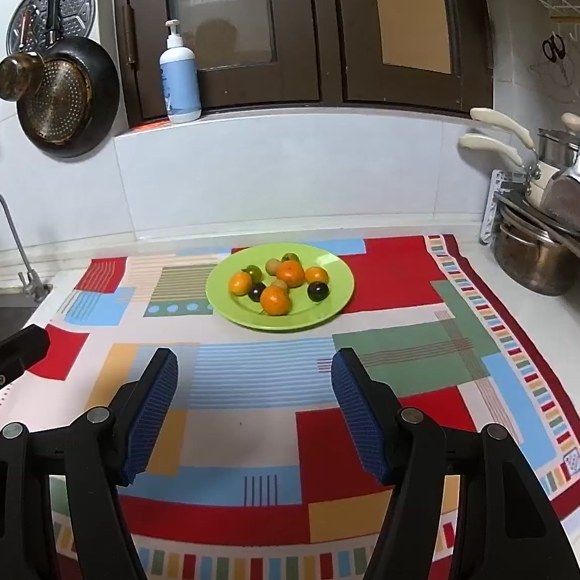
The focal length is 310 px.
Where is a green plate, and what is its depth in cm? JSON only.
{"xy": [331, 306], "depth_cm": 40.5}
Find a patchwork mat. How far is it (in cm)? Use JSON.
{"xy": [397, 276], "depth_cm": 47.4}
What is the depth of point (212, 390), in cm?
32.4
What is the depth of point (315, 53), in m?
0.452
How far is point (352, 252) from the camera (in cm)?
53.3
